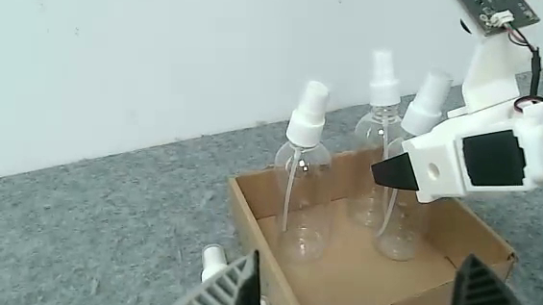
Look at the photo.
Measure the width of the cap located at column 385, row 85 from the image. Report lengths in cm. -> 2.1 centimeters.
